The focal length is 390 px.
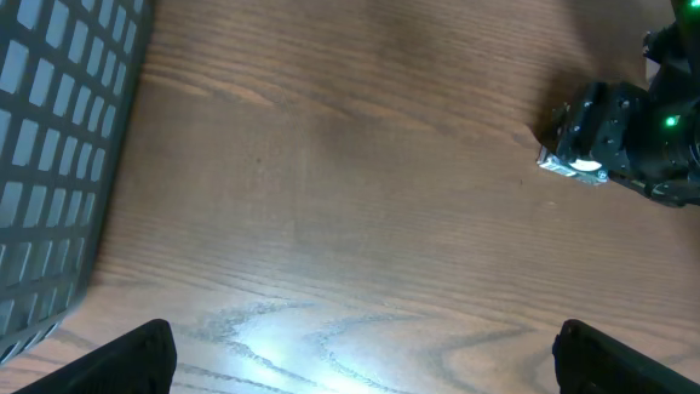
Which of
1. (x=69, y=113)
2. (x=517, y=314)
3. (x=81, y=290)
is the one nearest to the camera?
(x=69, y=113)

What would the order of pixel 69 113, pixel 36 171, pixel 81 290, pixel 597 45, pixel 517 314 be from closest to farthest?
1. pixel 36 171
2. pixel 69 113
3. pixel 81 290
4. pixel 517 314
5. pixel 597 45

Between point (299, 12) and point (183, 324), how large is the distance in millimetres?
322

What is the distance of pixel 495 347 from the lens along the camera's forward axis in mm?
380

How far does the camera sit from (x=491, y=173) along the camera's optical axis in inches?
15.53

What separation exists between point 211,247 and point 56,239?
0.122m

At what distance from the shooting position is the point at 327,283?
37.7cm

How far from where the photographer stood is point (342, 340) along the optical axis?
1.226 feet

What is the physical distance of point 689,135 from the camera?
241 millimetres

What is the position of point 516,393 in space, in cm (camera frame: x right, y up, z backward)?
(16.5, -19.4, -37.7)

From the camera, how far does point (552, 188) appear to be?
39.7 cm

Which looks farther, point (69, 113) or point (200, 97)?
point (200, 97)

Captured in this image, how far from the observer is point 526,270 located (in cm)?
38.8

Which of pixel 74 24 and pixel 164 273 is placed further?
pixel 164 273

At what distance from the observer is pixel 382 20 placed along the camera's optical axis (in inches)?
15.86

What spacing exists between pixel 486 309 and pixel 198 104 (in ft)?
1.133

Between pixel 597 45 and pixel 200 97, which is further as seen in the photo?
pixel 597 45

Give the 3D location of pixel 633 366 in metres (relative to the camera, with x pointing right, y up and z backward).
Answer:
(0.051, -0.030, -0.067)

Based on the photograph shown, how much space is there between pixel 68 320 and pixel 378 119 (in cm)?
34.4

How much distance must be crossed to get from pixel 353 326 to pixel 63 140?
0.902 feet

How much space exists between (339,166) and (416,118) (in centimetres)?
9.1

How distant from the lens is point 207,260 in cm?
37.3

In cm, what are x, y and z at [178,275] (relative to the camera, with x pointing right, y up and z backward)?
(-16.0, -7.4, -37.1)
